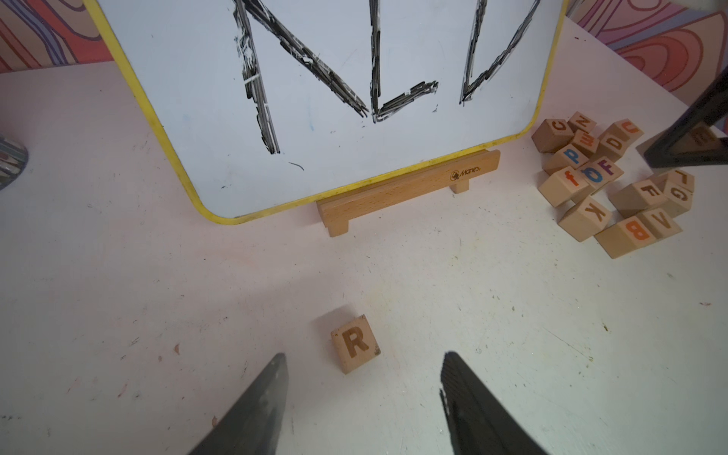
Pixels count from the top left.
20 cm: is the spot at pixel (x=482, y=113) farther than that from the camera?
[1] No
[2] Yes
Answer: [2] Yes
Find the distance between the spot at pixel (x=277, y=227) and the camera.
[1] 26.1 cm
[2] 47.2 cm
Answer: [1] 26.1 cm
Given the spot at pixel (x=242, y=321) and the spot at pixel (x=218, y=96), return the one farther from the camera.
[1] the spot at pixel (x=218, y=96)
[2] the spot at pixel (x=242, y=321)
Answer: [2] the spot at pixel (x=242, y=321)
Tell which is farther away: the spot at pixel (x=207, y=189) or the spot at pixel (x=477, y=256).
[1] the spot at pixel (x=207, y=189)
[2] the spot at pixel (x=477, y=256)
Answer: [2] the spot at pixel (x=477, y=256)
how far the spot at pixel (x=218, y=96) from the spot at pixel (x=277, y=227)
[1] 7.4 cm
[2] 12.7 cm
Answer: [2] 12.7 cm
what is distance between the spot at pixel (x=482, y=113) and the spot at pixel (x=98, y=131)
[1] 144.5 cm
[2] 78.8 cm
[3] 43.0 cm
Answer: [3] 43.0 cm
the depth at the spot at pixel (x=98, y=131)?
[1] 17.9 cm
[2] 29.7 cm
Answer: [2] 29.7 cm
